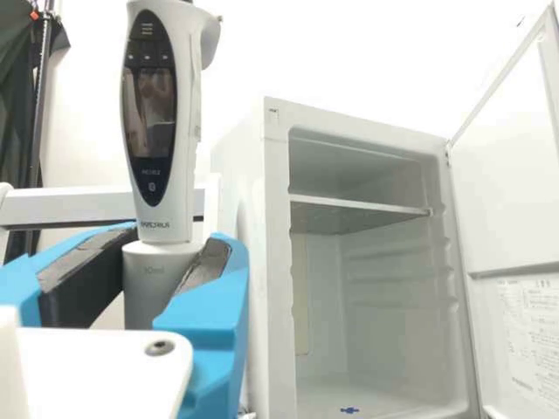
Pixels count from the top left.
[request] Measure how much further back the spot at x=82, y=107 is relative to the spot at x=164, y=125. Give it in millimeters. Roughly is fine. Answer in a sentence.
[reply] Relative to the camera, the spot at x=82, y=107 is deeper than the spot at x=164, y=125 by 1156mm.
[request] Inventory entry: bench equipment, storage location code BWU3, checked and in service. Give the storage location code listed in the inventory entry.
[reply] The storage location code is BWU3.
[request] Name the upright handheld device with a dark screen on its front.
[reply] An electronic pipette
[request] I want to know how far the spot at x=396, y=335 is from the camera. Give it in millimeters. Roughly is fine. Answer in a sentence.
[reply] The estimated depth of the spot at x=396, y=335 from the camera is 639mm.
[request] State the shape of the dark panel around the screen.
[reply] Elongated oval
[request] From the spot at x=394, y=165, how far is the pipette near x=166, y=113? Give it in millimeters. Roughly is fine. Answer in a sentence.
[reply] The Euclidean distance from the spot at x=394, y=165 to the pipette near x=166, y=113 measures 567mm.
[request] How far is the spot at x=79, y=72 from where the picture was taken? Give it in millimeters. Roughly is fine. Answer in a sentence.
[reply] Along the camera's viewing axis, the spot at x=79, y=72 is 1285mm out.
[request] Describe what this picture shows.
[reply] A gripper with blue fingers holds an electronic pipette upright in front of a white cabinet whose door is open and which is nearly empty inside.
